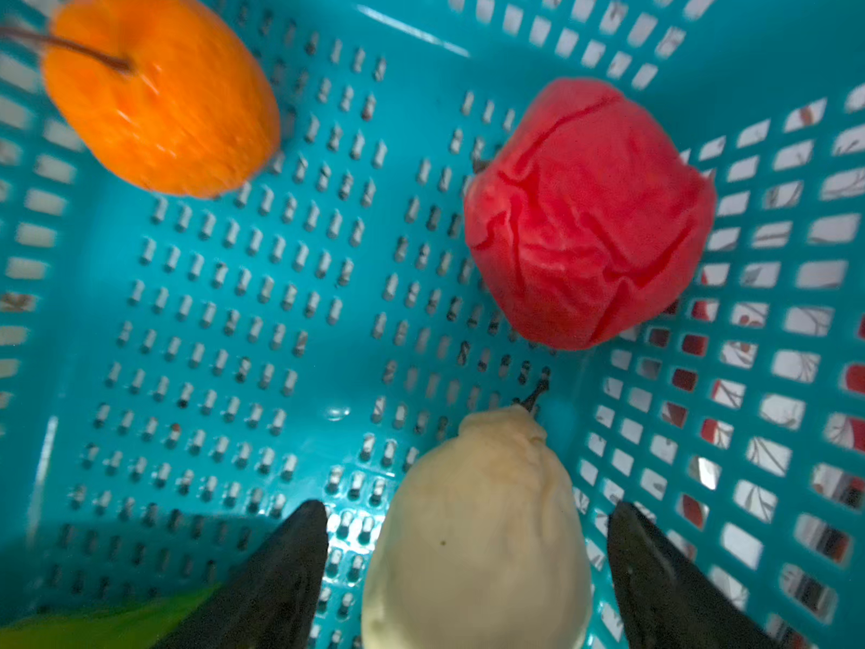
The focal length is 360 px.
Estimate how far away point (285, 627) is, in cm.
7.8
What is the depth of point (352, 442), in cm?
14.8
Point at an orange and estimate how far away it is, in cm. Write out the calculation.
Position in the image: (178, 123)
Opposite edges: (89, 147), (231, 31)
Span in pixels = sqrt((231 - 89)^2 + (147 - 31)^2) = 183 px
Real span ≈ 5.0 cm
Depth = focal length * real span / span in pixels = 360 * 5.0 / 183 = 9.8 cm
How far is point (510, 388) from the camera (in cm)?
15.3
